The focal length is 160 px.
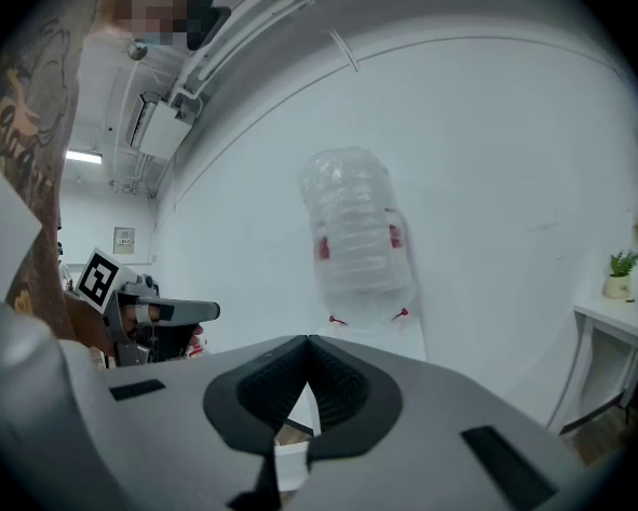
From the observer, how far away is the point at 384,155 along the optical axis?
1.870 ft

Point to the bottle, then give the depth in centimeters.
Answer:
(354,240), 37.6 centimeters

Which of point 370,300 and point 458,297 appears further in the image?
point 458,297

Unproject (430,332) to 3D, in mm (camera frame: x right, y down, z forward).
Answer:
(396, 272, 485)

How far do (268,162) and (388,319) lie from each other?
100.4cm

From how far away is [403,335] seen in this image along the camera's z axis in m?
0.354

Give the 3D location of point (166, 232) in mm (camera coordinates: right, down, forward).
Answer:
(-2447, -364, 2006)

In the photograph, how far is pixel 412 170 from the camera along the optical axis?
52.2 cm

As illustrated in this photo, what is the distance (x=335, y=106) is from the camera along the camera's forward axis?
2.200 feet

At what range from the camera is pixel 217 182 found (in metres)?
1.179

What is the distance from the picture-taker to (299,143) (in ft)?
2.525

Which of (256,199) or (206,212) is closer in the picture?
(256,199)

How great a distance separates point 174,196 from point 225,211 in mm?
1734

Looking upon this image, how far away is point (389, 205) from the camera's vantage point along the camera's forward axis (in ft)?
1.254

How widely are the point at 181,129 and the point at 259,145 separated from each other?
58.77 inches

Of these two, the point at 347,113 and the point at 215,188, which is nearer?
the point at 347,113

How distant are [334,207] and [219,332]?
131.1 centimetres

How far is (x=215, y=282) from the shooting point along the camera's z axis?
1121mm
